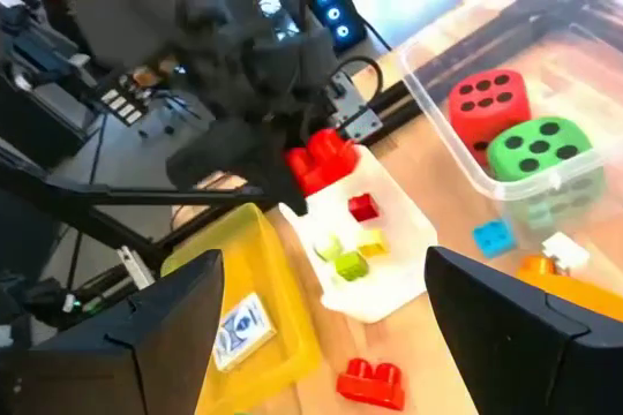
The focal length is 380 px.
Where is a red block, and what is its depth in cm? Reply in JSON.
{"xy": [366, 385], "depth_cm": 37.5}
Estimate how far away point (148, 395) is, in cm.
6.3
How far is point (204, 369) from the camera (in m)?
0.091
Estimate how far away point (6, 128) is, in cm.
335.2
